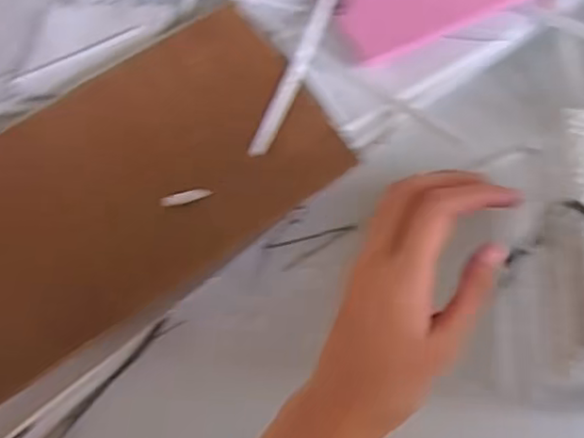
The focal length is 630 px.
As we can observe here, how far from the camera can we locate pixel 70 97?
59.3 centimetres

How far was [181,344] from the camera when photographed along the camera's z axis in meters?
0.58

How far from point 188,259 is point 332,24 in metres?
0.26

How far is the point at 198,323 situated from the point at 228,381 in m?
0.06

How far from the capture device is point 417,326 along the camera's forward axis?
0.29 m

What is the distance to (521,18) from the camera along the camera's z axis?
597 millimetres

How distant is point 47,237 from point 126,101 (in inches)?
5.57

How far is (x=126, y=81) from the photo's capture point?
599 millimetres

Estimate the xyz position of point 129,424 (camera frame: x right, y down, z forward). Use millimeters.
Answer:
(-136, 173, 574)

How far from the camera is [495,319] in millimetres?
521

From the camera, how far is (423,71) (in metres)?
0.59

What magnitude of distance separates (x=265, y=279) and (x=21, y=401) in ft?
0.72

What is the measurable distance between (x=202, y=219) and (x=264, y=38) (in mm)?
189

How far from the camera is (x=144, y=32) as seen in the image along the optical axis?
0.67m

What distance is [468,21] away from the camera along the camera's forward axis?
60.2 cm

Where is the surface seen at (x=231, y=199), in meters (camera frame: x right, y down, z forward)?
(-0.056, -0.021, 0.615)

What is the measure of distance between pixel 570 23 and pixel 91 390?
55.5cm

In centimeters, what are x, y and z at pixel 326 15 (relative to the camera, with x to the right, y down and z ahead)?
(3.4, -19.9, 59.8)
